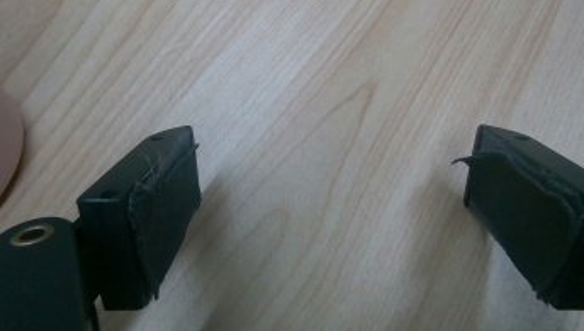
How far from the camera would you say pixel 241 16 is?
0.13 metres

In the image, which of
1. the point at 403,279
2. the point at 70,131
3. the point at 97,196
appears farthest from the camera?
the point at 70,131

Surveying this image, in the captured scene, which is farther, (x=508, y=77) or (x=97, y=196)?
(x=508, y=77)

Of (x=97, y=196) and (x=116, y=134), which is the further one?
(x=116, y=134)

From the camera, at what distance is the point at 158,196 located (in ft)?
0.24

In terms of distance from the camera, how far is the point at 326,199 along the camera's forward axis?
106 mm

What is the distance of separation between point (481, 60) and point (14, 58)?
0.16 meters

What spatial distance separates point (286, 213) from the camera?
105mm

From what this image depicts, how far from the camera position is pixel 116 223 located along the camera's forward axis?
63 millimetres

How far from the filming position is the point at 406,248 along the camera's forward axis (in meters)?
0.10

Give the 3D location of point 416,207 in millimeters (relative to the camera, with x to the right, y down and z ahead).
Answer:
(36, 12, 104)

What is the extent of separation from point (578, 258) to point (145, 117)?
11.5 cm

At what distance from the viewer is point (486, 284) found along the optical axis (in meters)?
0.10

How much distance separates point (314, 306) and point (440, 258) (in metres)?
0.04

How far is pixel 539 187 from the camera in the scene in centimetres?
6.6

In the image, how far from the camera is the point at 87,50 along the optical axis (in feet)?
0.42

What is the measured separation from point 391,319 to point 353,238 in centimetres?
2.2

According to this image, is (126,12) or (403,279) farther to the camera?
(126,12)

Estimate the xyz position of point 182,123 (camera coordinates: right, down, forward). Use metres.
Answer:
(-0.034, -0.013, 0.117)

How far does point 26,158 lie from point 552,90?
0.17m

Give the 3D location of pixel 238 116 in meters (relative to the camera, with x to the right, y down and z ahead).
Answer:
(-0.017, -0.016, 0.117)

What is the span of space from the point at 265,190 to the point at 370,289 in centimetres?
3.9

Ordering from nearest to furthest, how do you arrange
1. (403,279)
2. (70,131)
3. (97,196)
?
(97,196)
(403,279)
(70,131)
